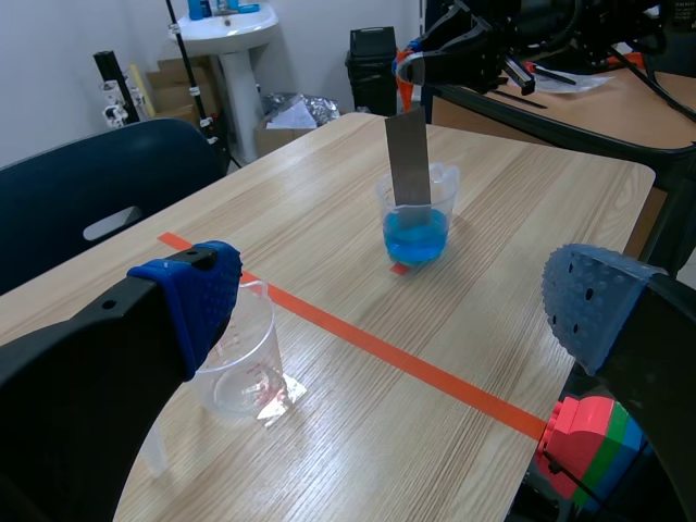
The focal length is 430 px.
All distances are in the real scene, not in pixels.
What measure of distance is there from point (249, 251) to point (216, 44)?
6.456 ft

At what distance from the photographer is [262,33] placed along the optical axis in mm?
2166

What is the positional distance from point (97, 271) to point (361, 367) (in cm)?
38.1

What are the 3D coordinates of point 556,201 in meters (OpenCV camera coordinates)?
(0.289, -0.094, 0.600)

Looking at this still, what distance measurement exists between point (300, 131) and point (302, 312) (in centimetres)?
191.3

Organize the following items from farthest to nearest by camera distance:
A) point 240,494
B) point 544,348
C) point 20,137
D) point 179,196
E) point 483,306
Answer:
1. point 20,137
2. point 179,196
3. point 483,306
4. point 544,348
5. point 240,494

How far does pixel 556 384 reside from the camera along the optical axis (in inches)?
14.46

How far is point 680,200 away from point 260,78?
89.45 inches

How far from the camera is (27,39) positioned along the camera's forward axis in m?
1.66

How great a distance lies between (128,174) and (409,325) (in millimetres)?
611

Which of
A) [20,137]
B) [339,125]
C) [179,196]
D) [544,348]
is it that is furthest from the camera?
[20,137]

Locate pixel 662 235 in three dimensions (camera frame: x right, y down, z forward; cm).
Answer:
(54.6, -5.8, 74.2)

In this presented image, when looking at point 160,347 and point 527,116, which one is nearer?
point 160,347

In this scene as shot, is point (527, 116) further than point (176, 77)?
No

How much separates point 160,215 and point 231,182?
0.439ft

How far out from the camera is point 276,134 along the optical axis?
7.396ft

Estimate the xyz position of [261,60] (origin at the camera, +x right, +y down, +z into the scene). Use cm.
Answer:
(-50.5, -117.2, 239.1)

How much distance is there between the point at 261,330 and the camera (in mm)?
383

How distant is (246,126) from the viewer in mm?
2421

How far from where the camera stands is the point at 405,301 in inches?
18.27

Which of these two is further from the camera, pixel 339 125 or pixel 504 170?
pixel 339 125

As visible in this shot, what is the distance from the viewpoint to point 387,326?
438 millimetres

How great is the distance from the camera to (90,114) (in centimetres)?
193.6
